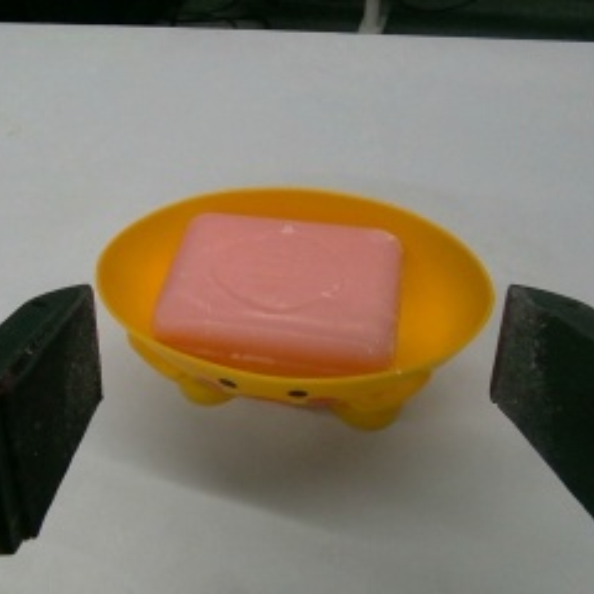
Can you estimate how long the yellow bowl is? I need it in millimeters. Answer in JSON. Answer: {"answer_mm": 121}
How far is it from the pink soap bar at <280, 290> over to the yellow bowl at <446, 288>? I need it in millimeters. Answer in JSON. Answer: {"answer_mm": 56}
